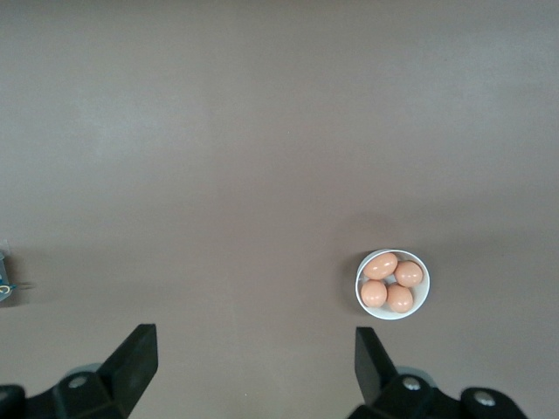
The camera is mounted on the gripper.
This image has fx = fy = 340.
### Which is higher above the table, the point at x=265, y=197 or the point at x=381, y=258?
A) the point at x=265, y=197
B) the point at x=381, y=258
B

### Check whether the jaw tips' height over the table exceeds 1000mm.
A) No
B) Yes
A

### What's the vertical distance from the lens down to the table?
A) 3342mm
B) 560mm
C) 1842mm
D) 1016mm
B

